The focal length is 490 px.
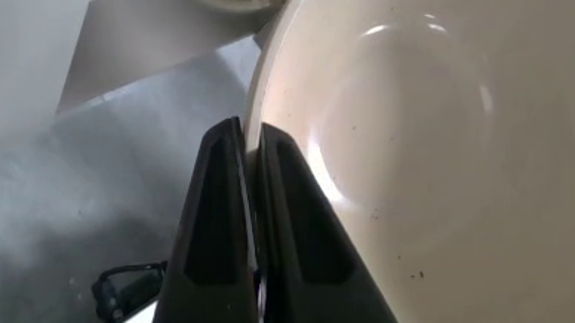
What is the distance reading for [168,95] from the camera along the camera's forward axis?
79.8 cm

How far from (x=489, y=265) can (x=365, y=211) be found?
4.7 centimetres

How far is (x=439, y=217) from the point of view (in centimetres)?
18.5

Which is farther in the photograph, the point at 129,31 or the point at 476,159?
the point at 129,31

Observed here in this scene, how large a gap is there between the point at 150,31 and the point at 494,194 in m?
0.614

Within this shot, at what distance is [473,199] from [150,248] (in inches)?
25.28

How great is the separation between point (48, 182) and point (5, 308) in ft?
0.606

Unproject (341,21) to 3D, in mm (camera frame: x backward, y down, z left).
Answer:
(-152, -43, -16)

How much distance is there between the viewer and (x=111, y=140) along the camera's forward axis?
2.400 feet

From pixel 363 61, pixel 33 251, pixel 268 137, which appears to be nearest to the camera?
pixel 268 137

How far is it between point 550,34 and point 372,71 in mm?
58

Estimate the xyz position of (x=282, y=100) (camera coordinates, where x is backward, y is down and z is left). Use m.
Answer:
(-0.141, -0.018, 0.002)

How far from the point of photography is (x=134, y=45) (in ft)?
2.222

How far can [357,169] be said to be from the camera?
17.6cm

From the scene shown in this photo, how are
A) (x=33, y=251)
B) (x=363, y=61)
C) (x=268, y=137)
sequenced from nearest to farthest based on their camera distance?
(x=268, y=137) < (x=363, y=61) < (x=33, y=251)

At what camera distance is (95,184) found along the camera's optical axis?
2.319 feet

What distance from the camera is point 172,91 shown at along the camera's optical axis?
31.67 inches

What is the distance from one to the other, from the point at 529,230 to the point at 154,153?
2.176 ft

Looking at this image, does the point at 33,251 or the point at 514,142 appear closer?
the point at 514,142

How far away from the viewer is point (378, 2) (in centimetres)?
15.8

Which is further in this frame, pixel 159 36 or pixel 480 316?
pixel 159 36

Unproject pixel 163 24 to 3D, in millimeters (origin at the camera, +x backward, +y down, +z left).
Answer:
(-709, -208, 188)

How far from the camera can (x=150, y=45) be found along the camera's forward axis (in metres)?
0.693
